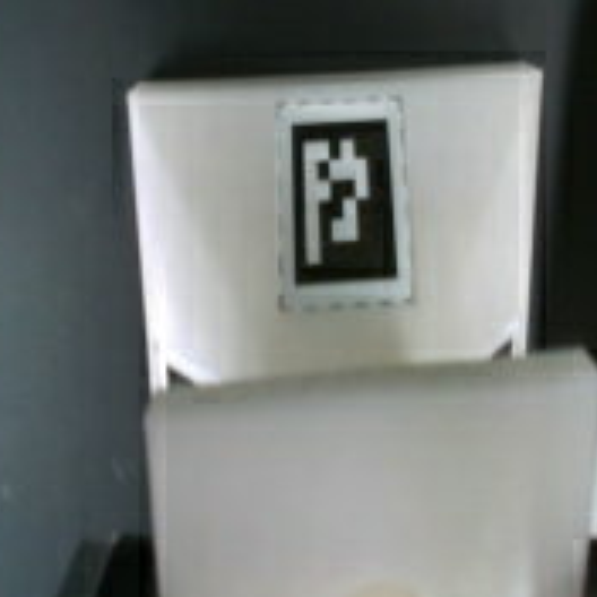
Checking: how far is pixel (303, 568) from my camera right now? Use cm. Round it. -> 8 cm.
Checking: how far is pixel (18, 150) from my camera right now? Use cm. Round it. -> 12 cm.
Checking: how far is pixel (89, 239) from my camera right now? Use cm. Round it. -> 12 cm.
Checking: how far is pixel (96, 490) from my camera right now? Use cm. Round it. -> 14 cm.
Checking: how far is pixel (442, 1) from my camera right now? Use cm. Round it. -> 12 cm.
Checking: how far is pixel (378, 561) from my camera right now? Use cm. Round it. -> 8 cm.
